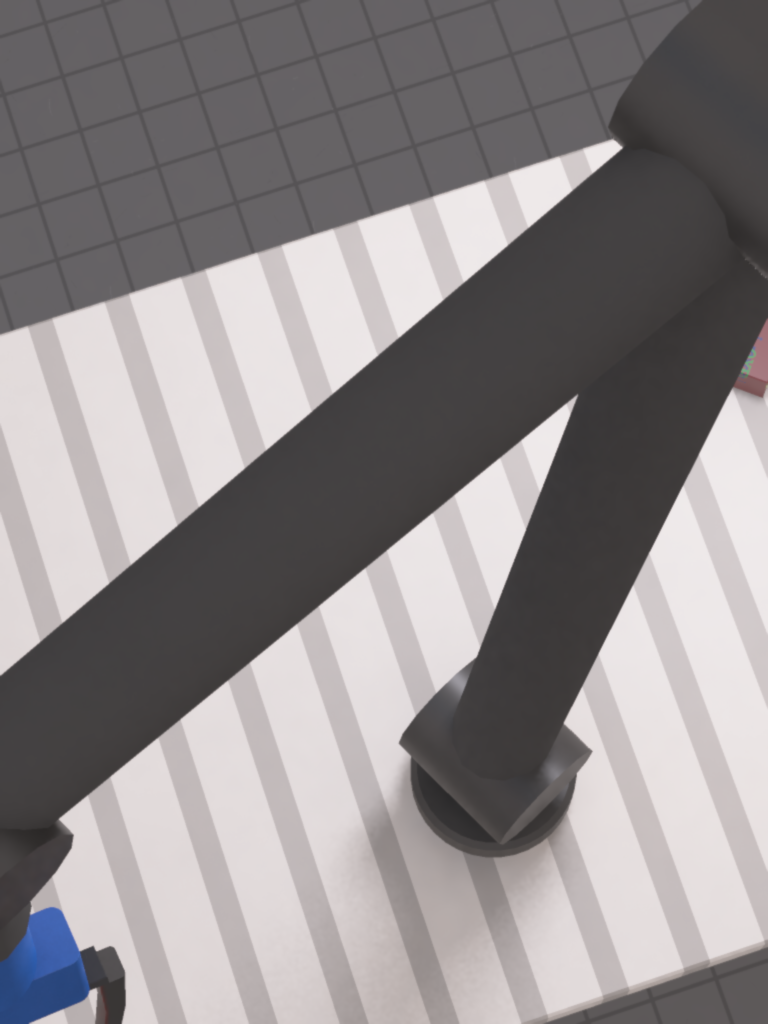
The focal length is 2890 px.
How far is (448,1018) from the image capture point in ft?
5.607

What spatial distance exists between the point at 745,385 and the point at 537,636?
1.440ft

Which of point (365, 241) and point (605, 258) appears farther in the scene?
point (365, 241)

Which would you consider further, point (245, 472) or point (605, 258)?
point (245, 472)

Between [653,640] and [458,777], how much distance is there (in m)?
0.197

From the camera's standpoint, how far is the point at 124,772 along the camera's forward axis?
68.99 inches

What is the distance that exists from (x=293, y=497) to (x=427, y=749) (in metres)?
0.610

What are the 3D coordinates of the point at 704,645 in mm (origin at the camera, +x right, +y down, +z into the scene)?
(196, 82, 1766)

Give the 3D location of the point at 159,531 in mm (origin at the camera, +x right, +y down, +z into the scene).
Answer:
(-139, 12, 1792)

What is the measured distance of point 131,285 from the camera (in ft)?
8.821

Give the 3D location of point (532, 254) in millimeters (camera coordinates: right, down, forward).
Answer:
(52, -90, 1013)

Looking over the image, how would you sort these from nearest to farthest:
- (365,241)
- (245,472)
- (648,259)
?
(648,259) < (245,472) < (365,241)

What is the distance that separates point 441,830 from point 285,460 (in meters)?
0.692

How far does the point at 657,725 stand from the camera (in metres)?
1.754

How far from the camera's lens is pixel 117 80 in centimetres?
274.4

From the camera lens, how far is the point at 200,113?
107.62 inches

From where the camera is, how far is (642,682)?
5.777 ft

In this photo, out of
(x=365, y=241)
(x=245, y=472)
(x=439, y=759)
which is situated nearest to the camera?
(x=245, y=472)

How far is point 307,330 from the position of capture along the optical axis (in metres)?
1.826

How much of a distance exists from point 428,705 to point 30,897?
500 mm

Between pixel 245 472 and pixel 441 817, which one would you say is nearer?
pixel 245 472

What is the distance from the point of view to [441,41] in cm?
274.8

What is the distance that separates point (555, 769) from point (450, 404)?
62.5 cm
